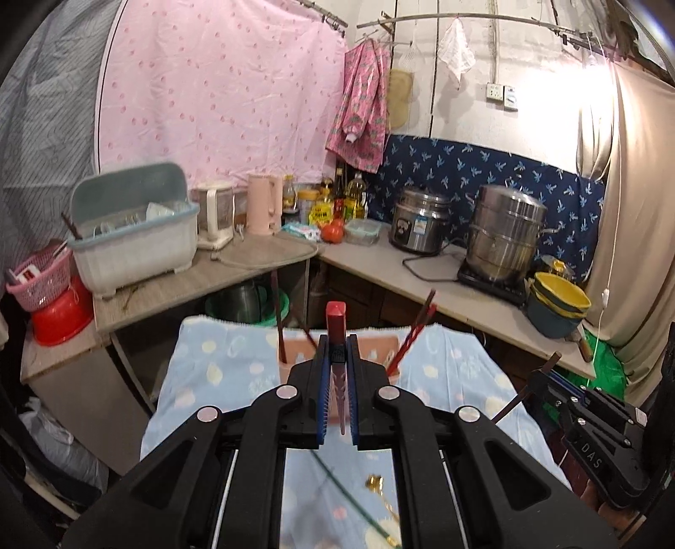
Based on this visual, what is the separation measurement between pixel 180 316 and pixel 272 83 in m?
1.05

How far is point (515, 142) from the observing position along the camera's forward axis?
0.94 metres

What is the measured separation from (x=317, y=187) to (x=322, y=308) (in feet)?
2.06

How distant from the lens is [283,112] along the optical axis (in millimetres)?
1005

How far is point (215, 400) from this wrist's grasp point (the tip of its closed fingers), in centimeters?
39.8

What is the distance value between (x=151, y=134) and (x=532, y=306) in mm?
1380

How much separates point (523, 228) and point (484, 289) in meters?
0.26

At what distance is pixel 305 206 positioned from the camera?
1.18 metres

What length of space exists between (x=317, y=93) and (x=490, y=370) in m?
1.39

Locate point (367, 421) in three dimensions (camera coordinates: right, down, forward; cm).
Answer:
(0.8, 4.1, 6.4)

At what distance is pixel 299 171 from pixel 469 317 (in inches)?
41.24

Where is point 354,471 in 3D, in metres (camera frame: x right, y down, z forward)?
(0.025, 0.301, 0.312)

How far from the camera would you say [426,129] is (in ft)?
3.94

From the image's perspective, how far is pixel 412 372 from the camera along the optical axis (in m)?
0.51

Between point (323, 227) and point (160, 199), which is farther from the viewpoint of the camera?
point (323, 227)

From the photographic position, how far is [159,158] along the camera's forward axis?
660 millimetres

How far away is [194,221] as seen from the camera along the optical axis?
2.140ft

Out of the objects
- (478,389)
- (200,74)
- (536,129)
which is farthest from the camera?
(536,129)

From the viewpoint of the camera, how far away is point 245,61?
72.5cm

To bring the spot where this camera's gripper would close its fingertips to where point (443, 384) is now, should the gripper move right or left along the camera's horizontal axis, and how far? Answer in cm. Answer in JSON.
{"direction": "right", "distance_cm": 22.0}

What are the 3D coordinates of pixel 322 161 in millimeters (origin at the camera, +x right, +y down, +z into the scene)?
(-85, -610, 1309)

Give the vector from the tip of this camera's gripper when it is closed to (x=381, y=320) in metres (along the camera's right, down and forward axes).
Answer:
(0.175, 0.151, 0.901)

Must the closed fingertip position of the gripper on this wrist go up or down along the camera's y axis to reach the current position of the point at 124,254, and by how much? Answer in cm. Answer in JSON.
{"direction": "up", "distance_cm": 8.5}

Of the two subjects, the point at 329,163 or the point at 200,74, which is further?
the point at 329,163

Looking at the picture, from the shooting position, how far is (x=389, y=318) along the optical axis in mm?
967

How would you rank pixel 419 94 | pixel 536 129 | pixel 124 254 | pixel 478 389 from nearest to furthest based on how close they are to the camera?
pixel 478 389, pixel 124 254, pixel 536 129, pixel 419 94
